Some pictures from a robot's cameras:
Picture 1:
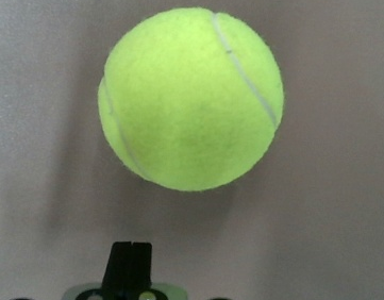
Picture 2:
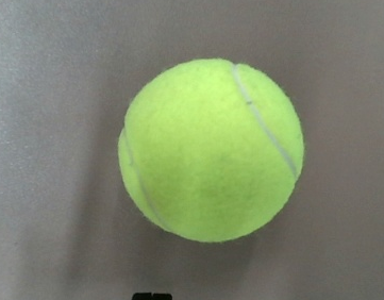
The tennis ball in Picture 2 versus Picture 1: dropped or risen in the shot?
dropped
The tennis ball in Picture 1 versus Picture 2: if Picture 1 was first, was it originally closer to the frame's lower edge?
no
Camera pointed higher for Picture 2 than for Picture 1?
yes
